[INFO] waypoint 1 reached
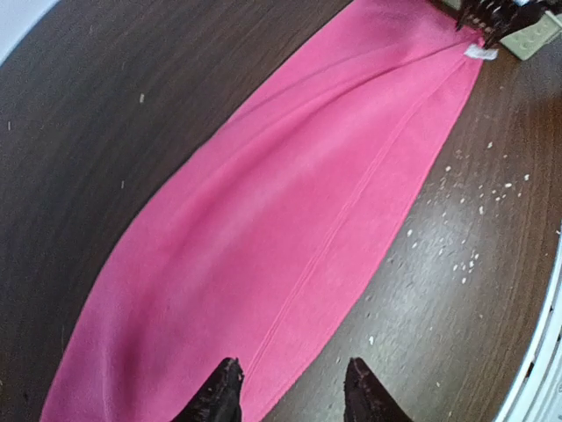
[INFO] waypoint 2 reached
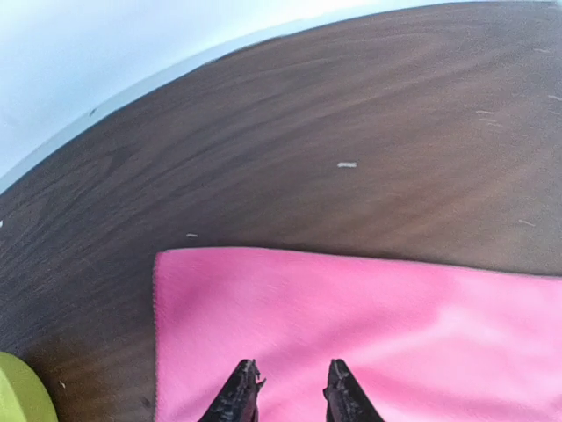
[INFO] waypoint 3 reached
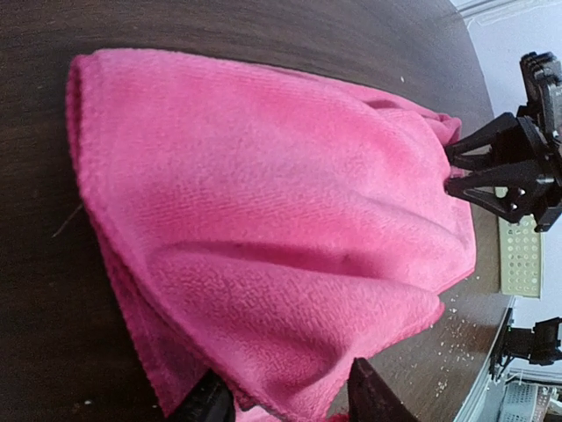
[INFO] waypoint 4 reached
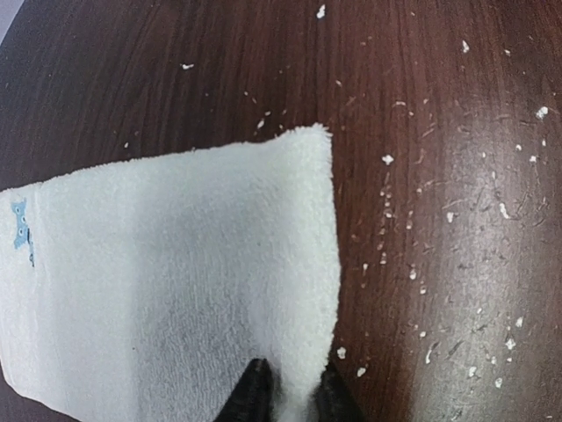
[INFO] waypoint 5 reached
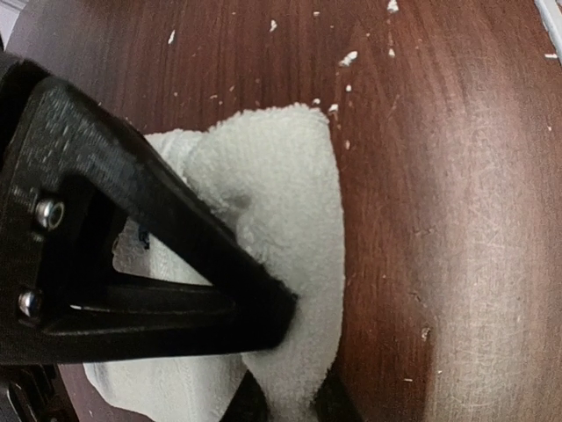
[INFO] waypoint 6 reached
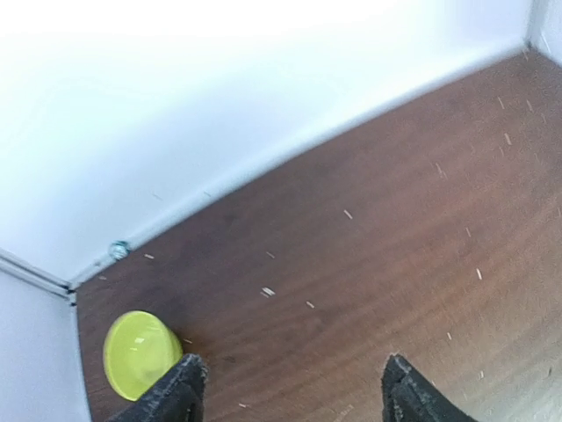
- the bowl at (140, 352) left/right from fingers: Left 20.2 cm.
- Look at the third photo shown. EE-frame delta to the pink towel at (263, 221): Left 1.0 cm, then up 4.4 cm, then forward 2.9 cm.
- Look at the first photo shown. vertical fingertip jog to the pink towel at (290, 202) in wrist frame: Up 1.3 cm.
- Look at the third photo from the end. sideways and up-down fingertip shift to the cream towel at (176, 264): Left 4.6 cm, then up 2.5 cm.
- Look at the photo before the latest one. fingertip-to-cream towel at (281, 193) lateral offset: Left 0.3 cm.
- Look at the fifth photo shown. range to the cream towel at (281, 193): 8.8 cm.
